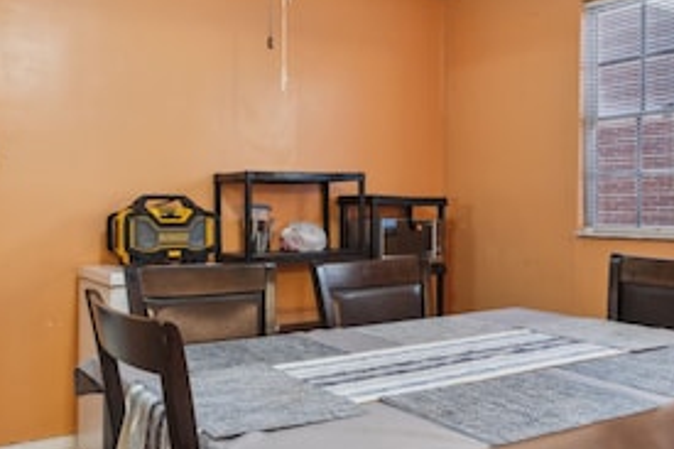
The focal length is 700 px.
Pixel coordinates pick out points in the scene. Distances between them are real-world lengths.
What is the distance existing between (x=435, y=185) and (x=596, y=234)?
115cm

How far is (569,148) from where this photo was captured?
3598 mm

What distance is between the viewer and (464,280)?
422cm

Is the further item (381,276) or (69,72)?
(69,72)

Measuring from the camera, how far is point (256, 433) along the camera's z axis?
1223 millimetres

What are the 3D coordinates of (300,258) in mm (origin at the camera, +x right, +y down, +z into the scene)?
(-194, 169, 3527)

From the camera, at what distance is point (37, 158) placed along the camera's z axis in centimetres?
310

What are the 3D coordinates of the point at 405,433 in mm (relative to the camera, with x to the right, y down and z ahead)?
(116, 362, 1243)

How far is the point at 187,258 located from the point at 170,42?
3.56ft

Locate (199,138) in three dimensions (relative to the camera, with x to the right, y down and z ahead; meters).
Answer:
(-0.70, -0.44, 3.52)

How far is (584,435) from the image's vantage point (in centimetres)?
130

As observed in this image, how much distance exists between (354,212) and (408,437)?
2.72m

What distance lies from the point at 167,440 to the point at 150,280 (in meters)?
0.81

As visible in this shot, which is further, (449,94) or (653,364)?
(449,94)

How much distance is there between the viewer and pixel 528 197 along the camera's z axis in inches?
150

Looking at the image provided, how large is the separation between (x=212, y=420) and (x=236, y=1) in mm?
2777

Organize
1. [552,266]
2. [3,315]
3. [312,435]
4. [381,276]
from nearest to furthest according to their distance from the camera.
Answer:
[312,435], [381,276], [3,315], [552,266]

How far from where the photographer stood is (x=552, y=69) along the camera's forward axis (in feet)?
12.1

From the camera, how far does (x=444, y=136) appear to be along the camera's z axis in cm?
437

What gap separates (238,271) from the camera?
2.15 meters

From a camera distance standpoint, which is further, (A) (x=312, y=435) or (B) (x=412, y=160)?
(B) (x=412, y=160)

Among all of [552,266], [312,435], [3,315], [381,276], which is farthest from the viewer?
[552,266]

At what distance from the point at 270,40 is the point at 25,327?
188cm
